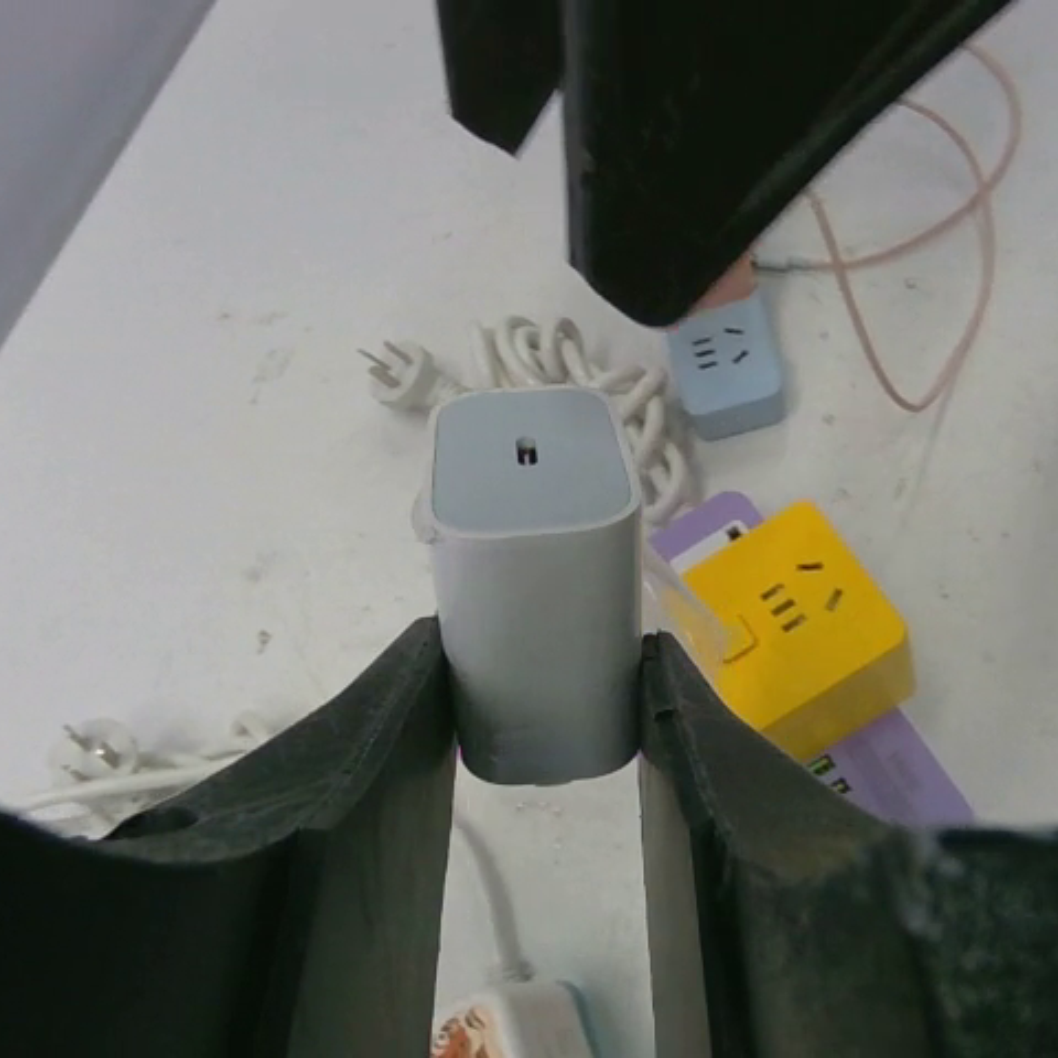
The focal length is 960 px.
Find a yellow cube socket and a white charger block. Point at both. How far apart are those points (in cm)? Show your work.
Yellow cube socket: at (814, 666), depth ≈ 28.9 cm
White charger block: at (534, 494), depth ≈ 11.6 cm
Offset across the image ≈ 8.7 cm
Depth offset = 28.9 - 11.6 = 17.3 cm
Distance = √(offset across the image² + depth offset²) = √(8.7² + 17.3²) = 19.4 cm
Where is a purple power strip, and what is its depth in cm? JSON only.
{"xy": [880, 765], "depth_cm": 32.8}
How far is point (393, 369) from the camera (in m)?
0.460
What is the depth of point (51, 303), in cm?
59.6
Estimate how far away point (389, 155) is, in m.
0.564
